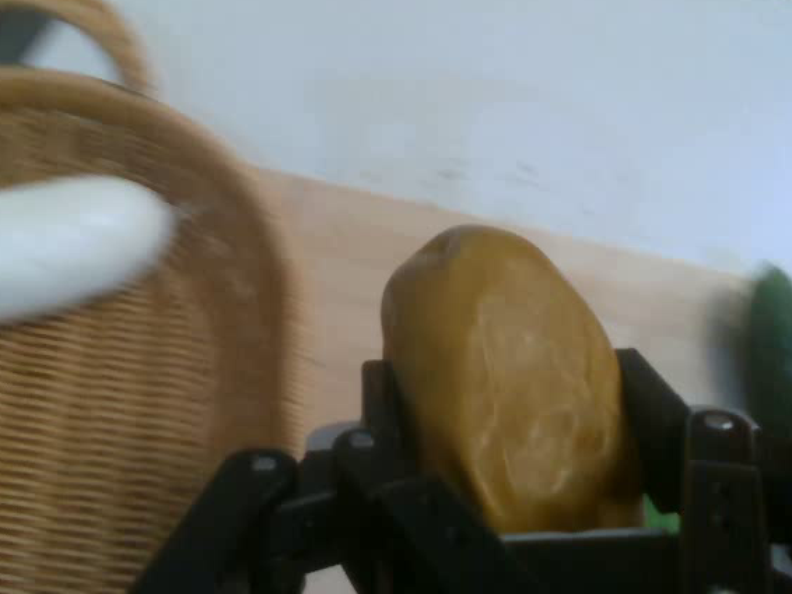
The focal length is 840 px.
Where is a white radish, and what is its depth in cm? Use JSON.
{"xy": [28, 246], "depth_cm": 37.5}
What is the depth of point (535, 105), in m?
0.518
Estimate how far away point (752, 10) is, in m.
0.584
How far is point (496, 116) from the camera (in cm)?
51.1
